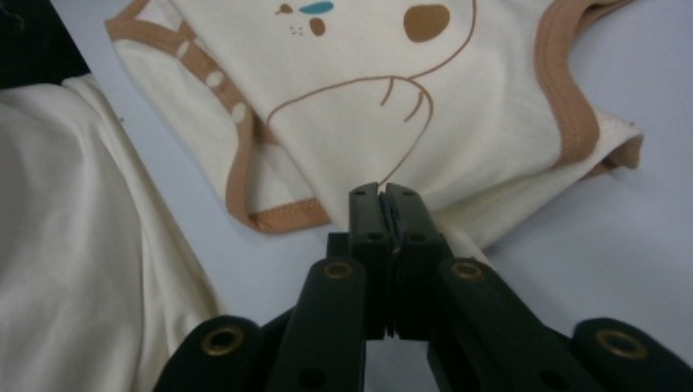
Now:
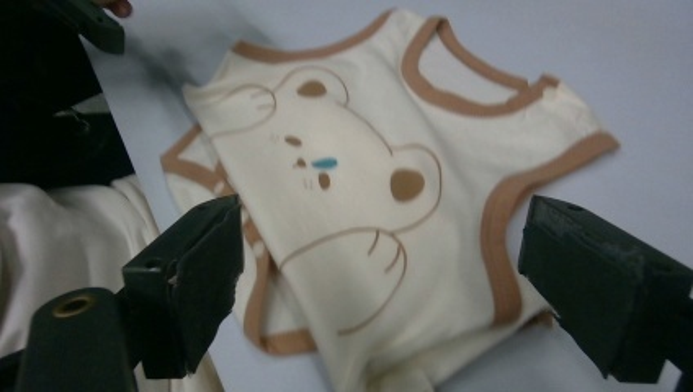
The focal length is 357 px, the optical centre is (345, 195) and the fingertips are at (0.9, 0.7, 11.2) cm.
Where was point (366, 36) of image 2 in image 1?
out of view
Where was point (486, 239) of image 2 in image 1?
[543, 63]
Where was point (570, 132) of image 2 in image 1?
out of view
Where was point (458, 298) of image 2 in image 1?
[508, 136]
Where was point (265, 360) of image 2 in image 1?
[257, 239]
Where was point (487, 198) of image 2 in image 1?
[543, 14]
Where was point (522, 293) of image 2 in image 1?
[598, 122]
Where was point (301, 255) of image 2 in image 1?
[294, 104]
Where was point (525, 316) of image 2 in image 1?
[602, 150]
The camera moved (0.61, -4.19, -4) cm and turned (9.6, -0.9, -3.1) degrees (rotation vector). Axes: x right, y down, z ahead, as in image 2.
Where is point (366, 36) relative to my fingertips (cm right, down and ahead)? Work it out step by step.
In image 1: out of view, so can't triangulate
Estimated depth ≈ 30.9 cm
Right of the camera = (x - centre x) * depth / focal length = (366 - 345) * 30.9 / 357 = 1.8 cm
Down from the camera = (y - centre y) * depth / focal length = (36 - 195) * 30.9 / 357 = -13.8 cm
From the fingertips = (right, down, depth) - fingertips = (1.8, -13.8, 30.9) - (0.9, 0.7, 11.2) = (0.9, -14.5, 19.7) cm
If I closed now, would that point be between the fingertips? no
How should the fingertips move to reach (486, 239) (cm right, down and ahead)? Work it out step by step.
In image 1: (543, 63)
Lens distortion: small
With the camera's turn undone = (543, 63) rotated by (-9.6, 0.9, 3.1) degrees = (547, 137)
Parallax in y = 137 - 239 = -102 px
Pixels from centre = 137 - 195 = -58 px
Depth = (focal length * move down - pixels from centre * move ahead) / parallax = (357 * (-4.19) - (-58) * (-4)) / (-102) = (-1495.83 - 232) / (-102) = -1727.83 / (-102) = 16.9 cm
Right of the camera = (x - centre x) * depth / focal length = (486 - 345) * 16.9 / 357 = 6.7 cm
Down from the camera = (y - centre y) * depth / focal length = (239 - 195) * 16.9 / 357 = 2.1 cm
From the fingertips = (right, down, depth) - fingertips = (6.7, 2.1, 16.9) - (0.9, 0.7, 11.2) = (5.8, 1.4, 5.7) cm
If I closed now, would that point be between the fingertips? no
